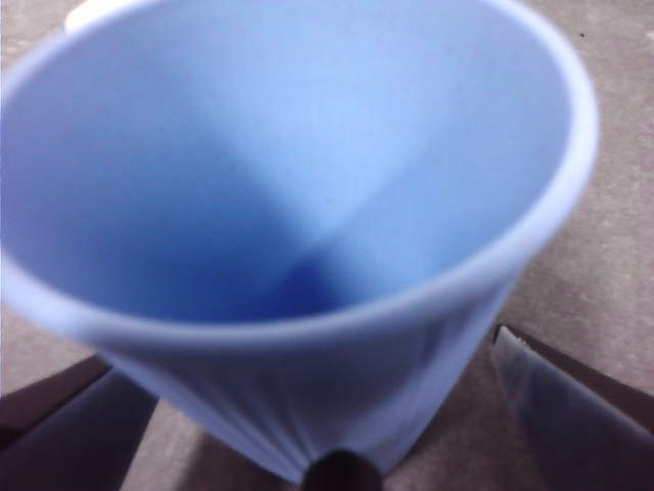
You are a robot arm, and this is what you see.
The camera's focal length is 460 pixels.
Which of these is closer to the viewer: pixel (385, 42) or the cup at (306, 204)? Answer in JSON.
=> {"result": "pixel (385, 42)"}
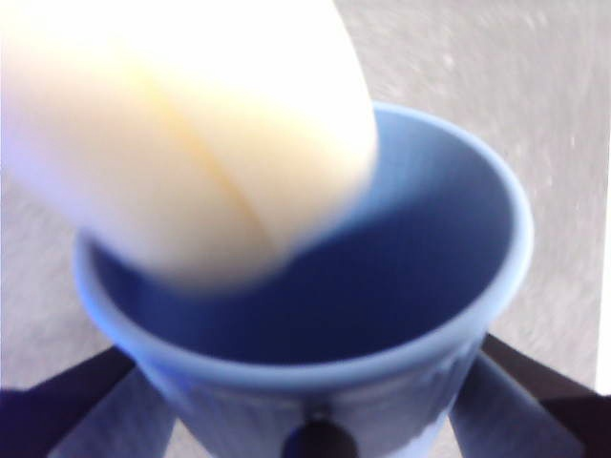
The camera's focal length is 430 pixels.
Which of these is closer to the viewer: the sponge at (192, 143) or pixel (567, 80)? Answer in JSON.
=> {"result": "sponge at (192, 143)"}
